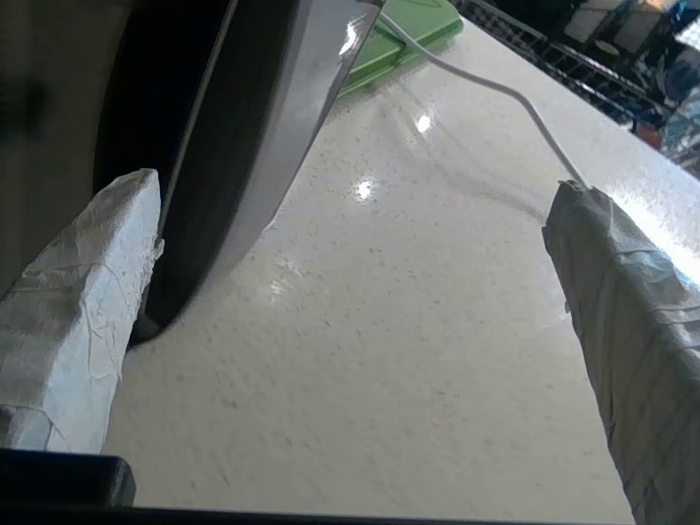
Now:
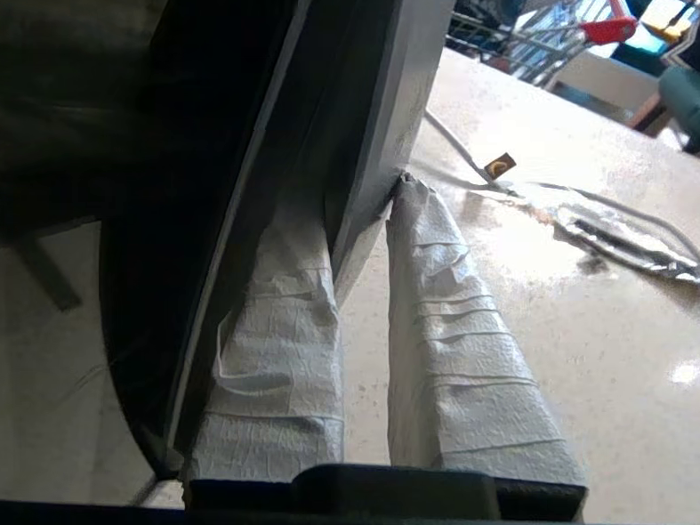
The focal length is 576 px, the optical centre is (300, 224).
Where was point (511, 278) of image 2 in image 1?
hidden
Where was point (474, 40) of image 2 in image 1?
[632, 108]
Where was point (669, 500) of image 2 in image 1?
out of view
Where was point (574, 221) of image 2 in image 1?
out of view
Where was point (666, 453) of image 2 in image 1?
out of view
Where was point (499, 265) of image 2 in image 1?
hidden
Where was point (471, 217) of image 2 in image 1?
hidden
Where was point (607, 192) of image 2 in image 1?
out of view
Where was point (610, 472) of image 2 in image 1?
out of view
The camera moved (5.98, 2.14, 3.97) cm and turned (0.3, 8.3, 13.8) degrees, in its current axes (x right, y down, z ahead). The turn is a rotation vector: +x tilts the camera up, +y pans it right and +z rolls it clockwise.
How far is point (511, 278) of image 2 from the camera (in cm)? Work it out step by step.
Match in image 1: hidden, so can't triangulate
Estimated depth ≈ 42.3 cm
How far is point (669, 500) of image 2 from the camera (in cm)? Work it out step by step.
Match in image 1: out of view, so can't triangulate
Estimated depth ≈ 32.9 cm
